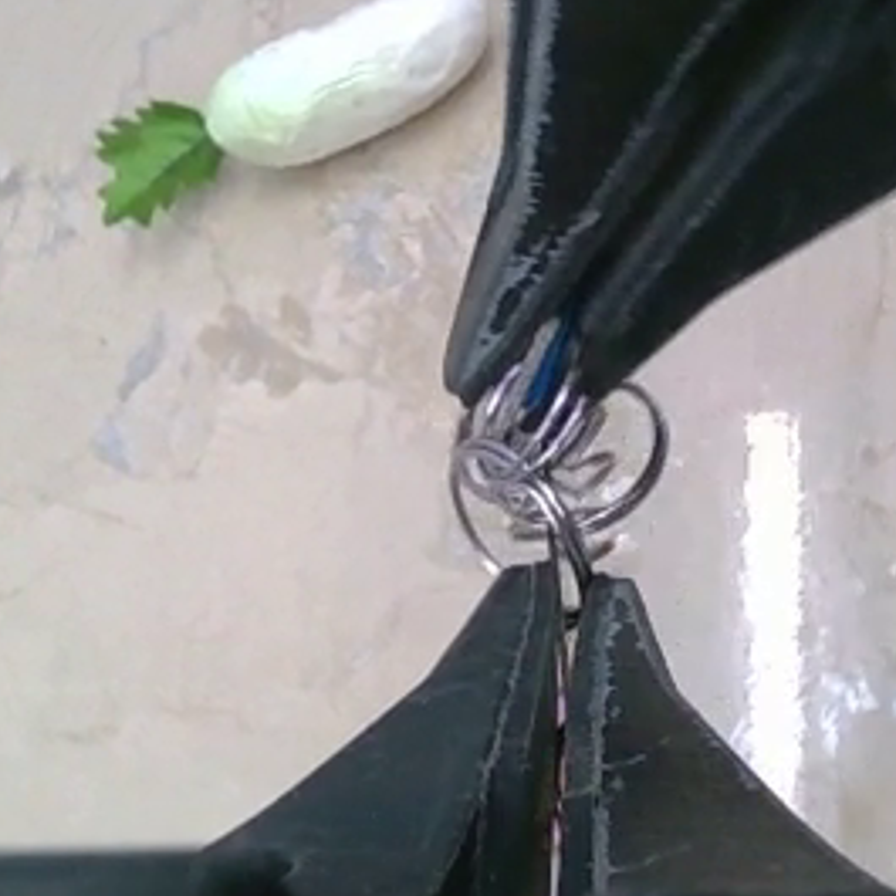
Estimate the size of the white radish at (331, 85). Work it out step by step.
True size ≈ 12.7 cm
Opposite edges: (213, 138), (485, 17)
Size in the image = √((485 − 213)² + (138 − 17)²) = 298 px
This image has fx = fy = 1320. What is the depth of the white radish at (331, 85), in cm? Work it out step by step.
Depth = focal length × true size / size in the image = 1320 × 12.7 / 298 = 56.3 cm
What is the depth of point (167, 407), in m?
0.56
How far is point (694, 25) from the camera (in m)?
0.10
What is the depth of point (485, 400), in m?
0.15
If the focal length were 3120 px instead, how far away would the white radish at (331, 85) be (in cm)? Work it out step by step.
Depth = focal length × true size / size in the image = 3120 × 12.7 / 298 = 133.0 cm
